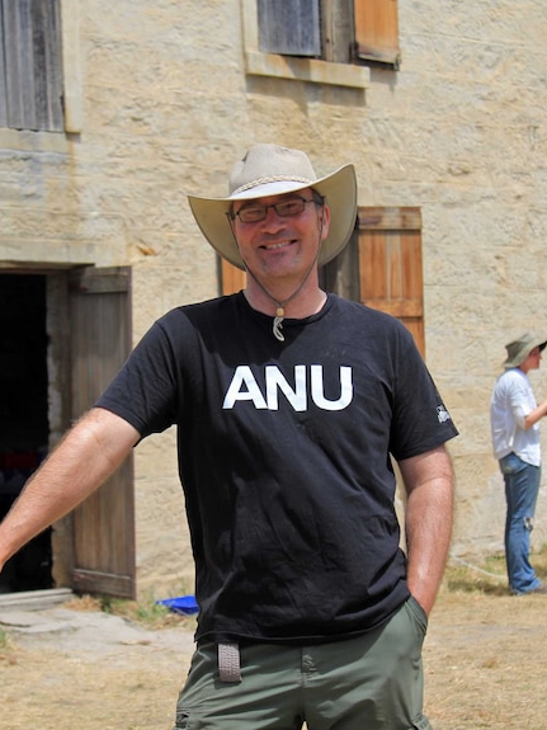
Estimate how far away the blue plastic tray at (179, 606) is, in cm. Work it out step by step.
Endpoints: (156, 605), (195, 598)
Physical size ~ 26.1 cm
Size in the image = sqrt((195 - 156)**2 + (605 - 598)**2) = 40 px
Focal length ~ 1350 px
Depth = focal length * physical size / size in the image = 1350 * 26.1 / 40 = 880.9 cm
